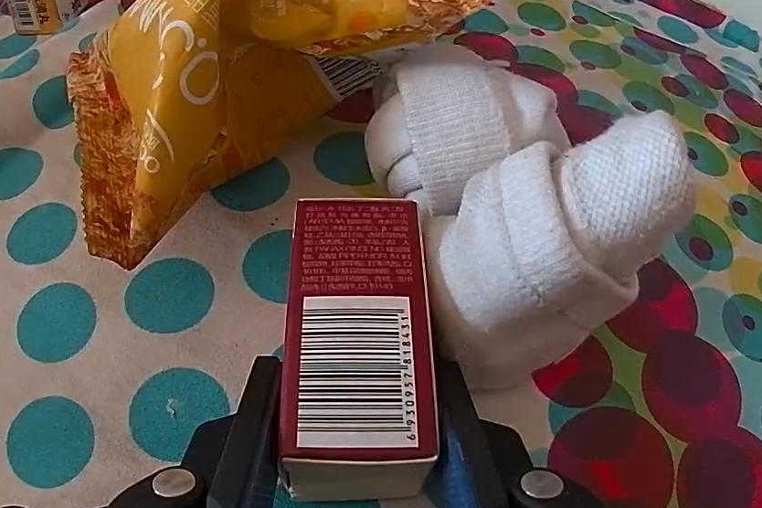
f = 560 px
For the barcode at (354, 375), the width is 2.1 centimeters.
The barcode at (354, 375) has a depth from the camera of 10.1 centimeters.
